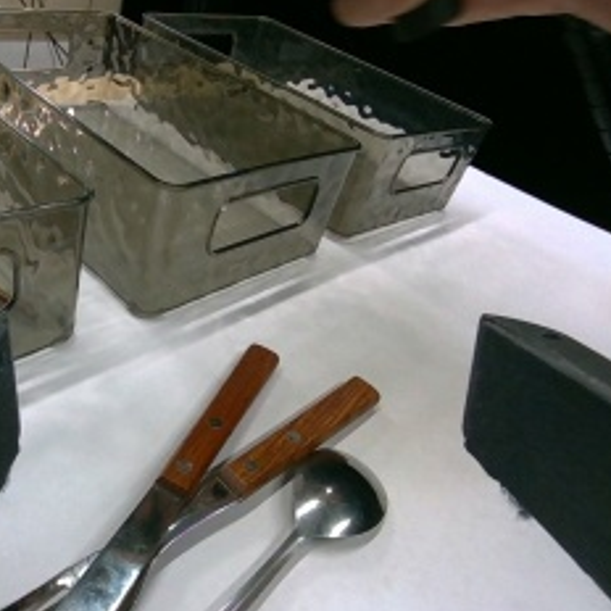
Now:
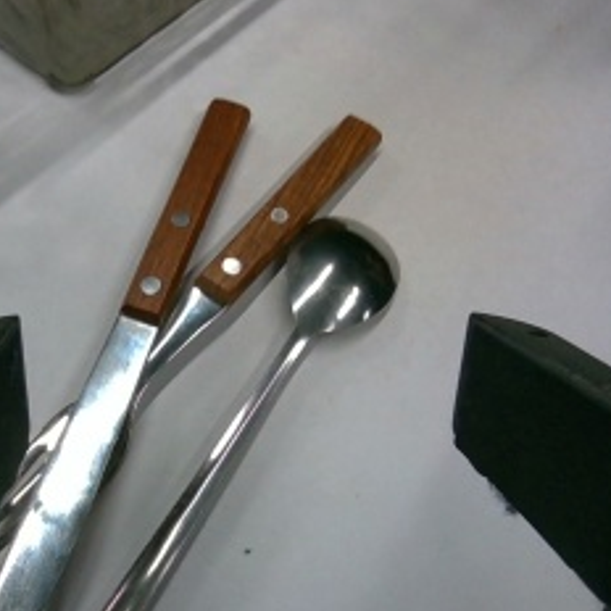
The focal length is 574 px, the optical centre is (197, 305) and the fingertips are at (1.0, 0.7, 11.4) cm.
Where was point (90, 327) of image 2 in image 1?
[127, 492]
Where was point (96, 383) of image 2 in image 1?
[123, 534]
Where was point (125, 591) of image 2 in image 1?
out of view
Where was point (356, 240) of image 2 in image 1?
[353, 472]
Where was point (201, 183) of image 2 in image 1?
[235, 400]
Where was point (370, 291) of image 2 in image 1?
[361, 511]
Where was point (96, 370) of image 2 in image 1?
[126, 524]
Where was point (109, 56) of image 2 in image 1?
[178, 299]
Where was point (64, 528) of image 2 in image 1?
out of view
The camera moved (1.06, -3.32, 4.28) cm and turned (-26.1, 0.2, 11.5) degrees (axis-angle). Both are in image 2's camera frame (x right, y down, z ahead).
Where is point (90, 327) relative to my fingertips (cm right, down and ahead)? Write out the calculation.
Match in image 1: (127, 492)
Lens distortion: small
Without the rotation = (127, 492) rotated by (26.1, -0.2, -11.5) degrees = (139, 235)
Shift in y = 235 − 327 = -92 px
Pixels from centre = 235 − 305 = -70 px
Depth = (focal length × move down − pixels from centre × move ahead) ÷ shift = (574 × (-3.32) − (-70) × 4.28) ÷ (-92) = (-1905.68 − (-299.6)) ÷ (-92) = -1606.08 ÷ (-92) = 17.5 cm
Right of the camera = (x − centre x) × depth ÷ focal length = (90 − 197) × 17.5 ÷ 574 = -3.3 cm
Down from the camera = (y − centre y) × depth ÷ focal length = (327 − 305) × 17.5 ÷ 574 = 0.7 cm
Offset = (right, down, depth) − fingertips = (-3.3, 0.7, 17.5) − (1.0, 0.7, 11.4) = (-4.3, 0.0, 6.1) cm
Would the fingertips close on that exact spot? no
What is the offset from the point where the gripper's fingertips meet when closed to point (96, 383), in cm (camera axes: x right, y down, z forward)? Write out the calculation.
Match in image 1: (123, 534)
Lens distortion: small
Without the rotation = (123, 534) rotated by (26.1, -0.2, -11.5) degrees = (145, 272)
Shift in y = 272 − 383 = -111 px
Pixels from centre = 272 − 305 = -33 px
Depth = (focal length × move down − pixels from centre × move ahead) ÷ shift = (574 × (-3.32) − (-33) × 4.28) ÷ (-111) = (-1905.68 − (-141.24)) ÷ (-111) = -1764.44 ÷ (-111) = 15.9 cm
Right of the camera = (x − centre x) × depth ÷ focal length = (96 − 197) × 15.9 ÷ 574 = -2.8 cm
Down from the camera = (y − centre y) × depth ÷ focal length = (383 − 305) × 15.9 ÷ 574 = 2.2 cm
Offset = (right, down, depth) − fingertips = (-2.8, 2.2, 15.9) − (1.0, 0.7, 11.4) = (-3.8, 1.5, 4.5) cm
Would the fingertips close on that exact spot? no
